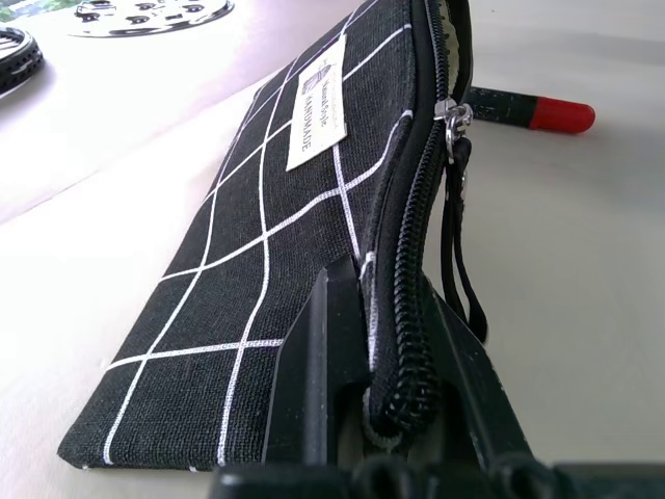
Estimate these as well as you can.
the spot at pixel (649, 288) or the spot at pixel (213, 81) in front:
the spot at pixel (649, 288)
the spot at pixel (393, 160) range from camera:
0.09 meters
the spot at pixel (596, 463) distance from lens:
0.11 meters
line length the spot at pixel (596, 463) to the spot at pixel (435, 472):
0.09 meters
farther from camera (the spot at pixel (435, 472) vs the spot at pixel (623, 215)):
the spot at pixel (623, 215)
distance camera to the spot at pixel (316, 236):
0.11 meters
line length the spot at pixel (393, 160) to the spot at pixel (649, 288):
0.13 meters
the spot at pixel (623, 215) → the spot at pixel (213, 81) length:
0.26 meters
